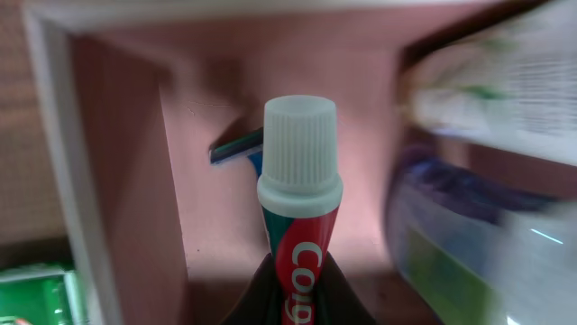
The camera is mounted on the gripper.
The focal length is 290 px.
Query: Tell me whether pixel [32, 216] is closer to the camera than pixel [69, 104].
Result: no
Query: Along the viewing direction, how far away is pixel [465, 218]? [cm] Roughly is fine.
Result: Roughly 12 cm.
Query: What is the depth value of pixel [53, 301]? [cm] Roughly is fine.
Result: About 15 cm from the camera.
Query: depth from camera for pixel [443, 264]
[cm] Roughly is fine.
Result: Its depth is about 13 cm.
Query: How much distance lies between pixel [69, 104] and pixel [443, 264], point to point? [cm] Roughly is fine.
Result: Around 16 cm, point to point.
